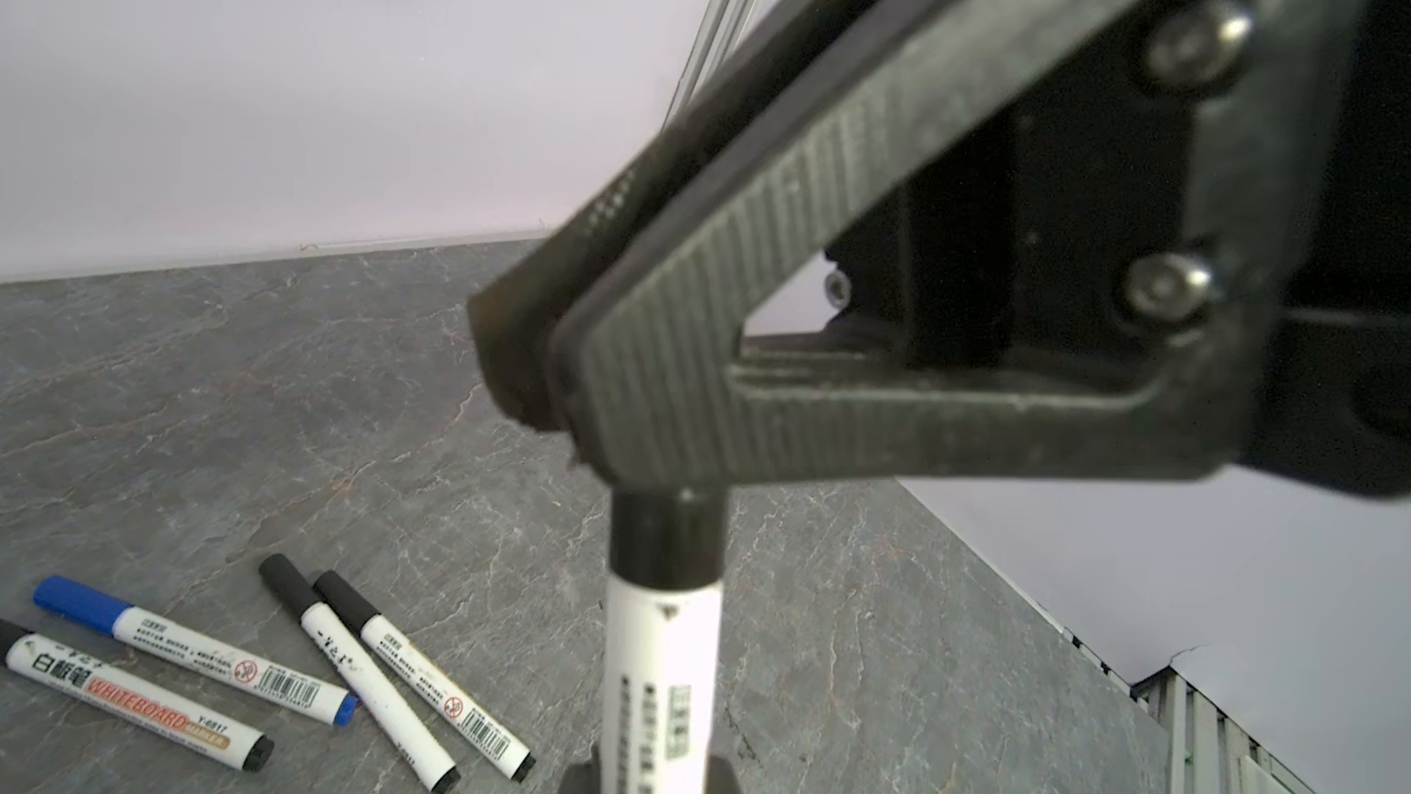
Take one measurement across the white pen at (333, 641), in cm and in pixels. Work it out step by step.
Actual size ≈ 13.8 cm
Edge pixels: (266, 557), (450, 787)
Size in the image = √((450 - 266)² + (787 - 557)²) = 295 px
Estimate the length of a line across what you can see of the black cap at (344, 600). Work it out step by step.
Actual size ≈ 3.3 cm
Edge pixels: (320, 576), (367, 623)
Size in the image = √((367 - 320)² + (623 - 576)²) = 66 px
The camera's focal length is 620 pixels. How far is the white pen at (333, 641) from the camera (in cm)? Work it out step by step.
Depth = focal length · actual size / size in the image = 620 · 13.8 / 295 = 29.0 cm
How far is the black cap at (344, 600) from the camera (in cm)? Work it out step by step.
Depth = focal length · actual size / size in the image = 620 · 3.3 / 66 = 31.0 cm
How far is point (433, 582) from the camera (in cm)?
34.4
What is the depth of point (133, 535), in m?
0.298
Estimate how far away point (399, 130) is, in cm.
50.7
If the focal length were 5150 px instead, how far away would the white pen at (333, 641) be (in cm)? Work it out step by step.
Depth = focal length · actual size / size in the image = 5150 · 13.8 / 295 = 240.9 cm
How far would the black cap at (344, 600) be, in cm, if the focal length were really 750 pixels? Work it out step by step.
Depth = focal length · actual size / size in the image = 750 · 3.3 / 66 = 37.5 cm
